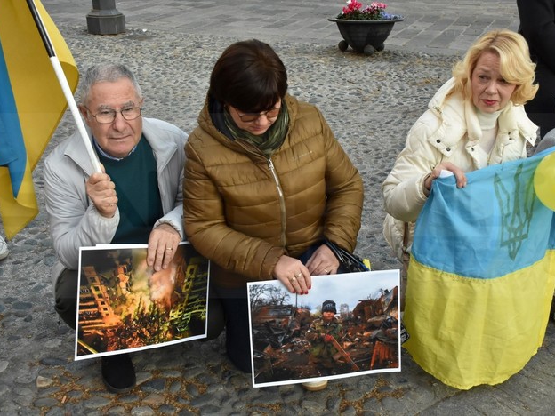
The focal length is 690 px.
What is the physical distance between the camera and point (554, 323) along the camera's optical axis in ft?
11.0

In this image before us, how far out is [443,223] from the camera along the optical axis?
263 centimetres

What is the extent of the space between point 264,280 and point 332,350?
0.39 meters

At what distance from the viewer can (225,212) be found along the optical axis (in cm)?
272

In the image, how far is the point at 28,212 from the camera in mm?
2835

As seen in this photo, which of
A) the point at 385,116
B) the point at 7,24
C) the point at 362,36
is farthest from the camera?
the point at 362,36

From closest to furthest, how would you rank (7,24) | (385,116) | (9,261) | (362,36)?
(7,24), (9,261), (385,116), (362,36)

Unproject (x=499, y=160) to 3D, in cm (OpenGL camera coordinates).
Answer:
(94, 20, -291)

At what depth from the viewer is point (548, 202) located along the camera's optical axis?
2.56m

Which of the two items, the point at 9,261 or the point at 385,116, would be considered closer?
the point at 9,261

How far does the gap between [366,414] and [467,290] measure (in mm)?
638

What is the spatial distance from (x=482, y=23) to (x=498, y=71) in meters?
9.75

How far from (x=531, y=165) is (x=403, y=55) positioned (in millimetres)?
7078

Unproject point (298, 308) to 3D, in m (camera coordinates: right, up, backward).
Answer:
(0.08, -0.38, -2.62)

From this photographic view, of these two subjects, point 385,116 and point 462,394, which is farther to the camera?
point 385,116

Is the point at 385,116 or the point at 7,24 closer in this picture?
the point at 7,24

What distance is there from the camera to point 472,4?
13.9 metres

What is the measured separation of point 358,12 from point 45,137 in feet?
24.3

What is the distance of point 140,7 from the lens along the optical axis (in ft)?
42.3

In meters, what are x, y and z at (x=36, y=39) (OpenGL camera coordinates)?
(-0.92, 0.64, -2.64)

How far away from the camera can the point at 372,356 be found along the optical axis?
8.86 feet

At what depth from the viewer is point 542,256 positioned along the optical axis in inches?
110

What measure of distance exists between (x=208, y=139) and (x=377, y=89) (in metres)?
5.45
